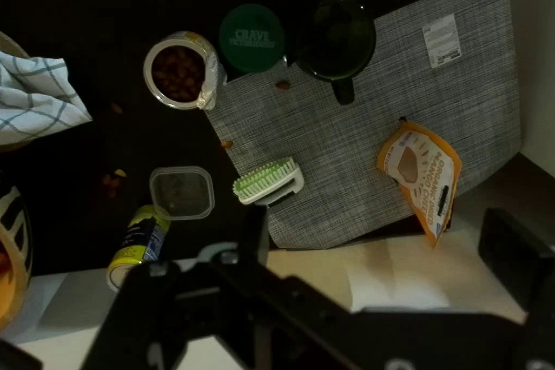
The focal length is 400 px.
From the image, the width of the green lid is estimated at 85 millimetres.
